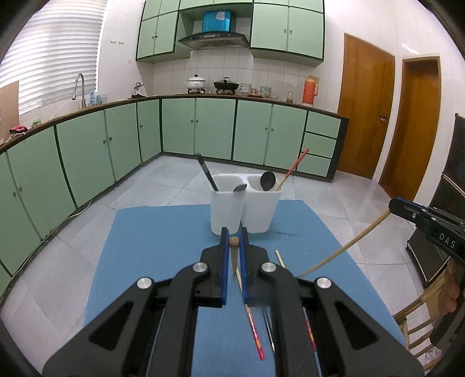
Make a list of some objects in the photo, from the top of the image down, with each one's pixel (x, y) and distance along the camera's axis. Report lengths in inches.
black range hood: [207, 40], 59.2 in
white pot: [196, 82], 73.1 in
black wok: [224, 84], 70.5 in
red thermos: [311, 87], 59.0 in
black ladle: [268, 179], 15.9 in

